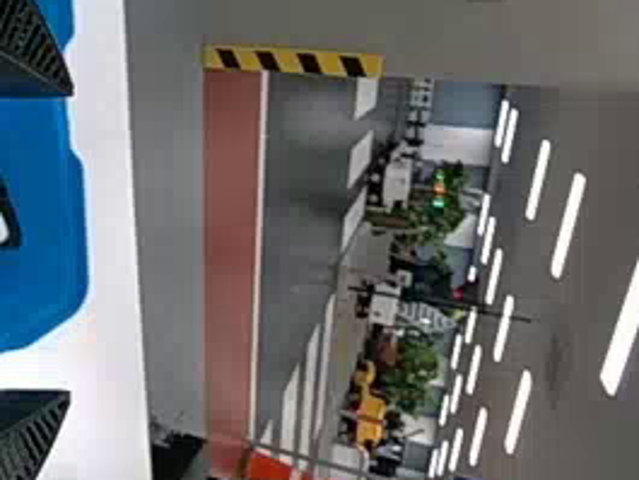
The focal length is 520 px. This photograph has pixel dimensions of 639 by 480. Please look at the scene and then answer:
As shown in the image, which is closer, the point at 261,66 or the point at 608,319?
the point at 261,66

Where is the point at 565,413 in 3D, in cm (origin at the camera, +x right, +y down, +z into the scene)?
(250.8, 179.1, 563.7)

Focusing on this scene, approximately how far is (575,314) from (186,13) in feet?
17.013

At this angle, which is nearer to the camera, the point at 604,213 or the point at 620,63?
the point at 620,63

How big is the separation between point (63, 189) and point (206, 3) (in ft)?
7.130

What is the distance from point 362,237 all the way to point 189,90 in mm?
7083

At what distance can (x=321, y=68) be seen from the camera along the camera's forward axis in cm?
225.4

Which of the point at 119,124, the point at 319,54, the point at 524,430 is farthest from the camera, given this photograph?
the point at 524,430

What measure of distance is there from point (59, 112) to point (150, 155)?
1796mm

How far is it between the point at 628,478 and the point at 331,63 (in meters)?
3.763

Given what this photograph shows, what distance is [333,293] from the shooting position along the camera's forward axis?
7.248 metres

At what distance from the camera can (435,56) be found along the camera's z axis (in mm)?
2128

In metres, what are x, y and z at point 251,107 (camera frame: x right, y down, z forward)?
(-0.428, -0.831, 3.244)

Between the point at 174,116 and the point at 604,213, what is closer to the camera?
the point at 174,116

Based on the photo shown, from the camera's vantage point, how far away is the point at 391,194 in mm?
9649

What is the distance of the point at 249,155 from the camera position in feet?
10.834

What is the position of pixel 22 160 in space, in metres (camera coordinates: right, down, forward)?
(-0.215, -0.058, 0.357)

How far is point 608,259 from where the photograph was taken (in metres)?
5.086

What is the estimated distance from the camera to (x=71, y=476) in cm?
53.9

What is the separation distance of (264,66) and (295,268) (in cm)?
273.8

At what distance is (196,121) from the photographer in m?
2.411

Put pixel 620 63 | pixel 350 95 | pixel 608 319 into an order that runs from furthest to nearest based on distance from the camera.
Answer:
pixel 350 95, pixel 608 319, pixel 620 63

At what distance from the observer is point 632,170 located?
479.8 centimetres
